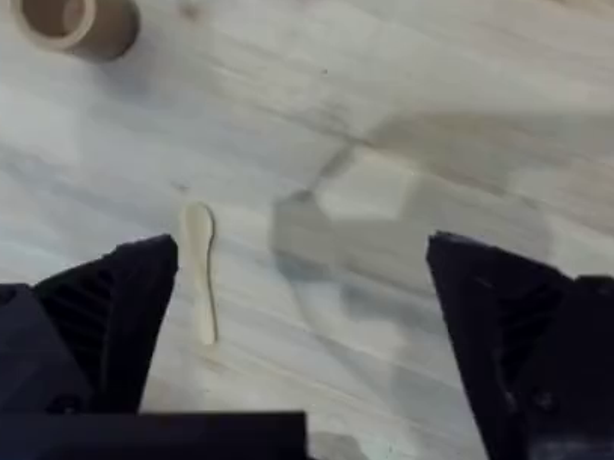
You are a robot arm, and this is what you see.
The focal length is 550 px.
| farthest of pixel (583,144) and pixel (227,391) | pixel (227,391) |
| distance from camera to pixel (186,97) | 41 cm |
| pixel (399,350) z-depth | 42 cm |
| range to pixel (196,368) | 44 cm |
